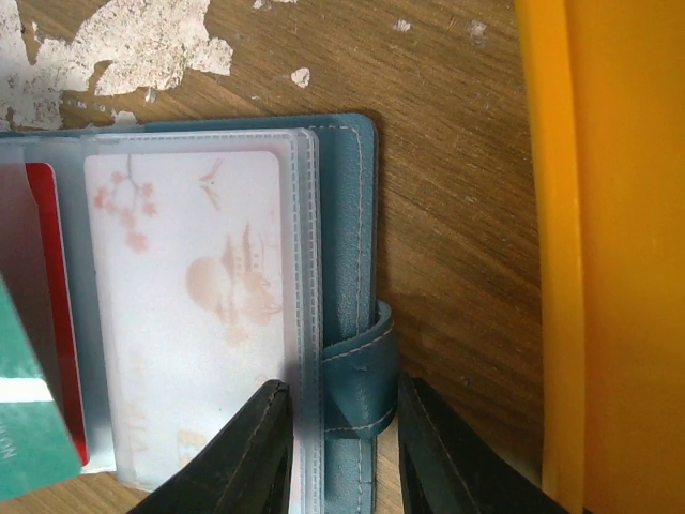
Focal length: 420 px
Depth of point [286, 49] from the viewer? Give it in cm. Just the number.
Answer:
9.6
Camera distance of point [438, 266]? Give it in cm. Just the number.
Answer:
9.5
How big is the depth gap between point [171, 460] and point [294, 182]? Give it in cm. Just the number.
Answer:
2.5
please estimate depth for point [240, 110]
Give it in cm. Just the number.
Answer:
10.1
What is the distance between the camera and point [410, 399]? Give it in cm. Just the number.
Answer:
8.3
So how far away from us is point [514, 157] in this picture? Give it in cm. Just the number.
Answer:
8.7
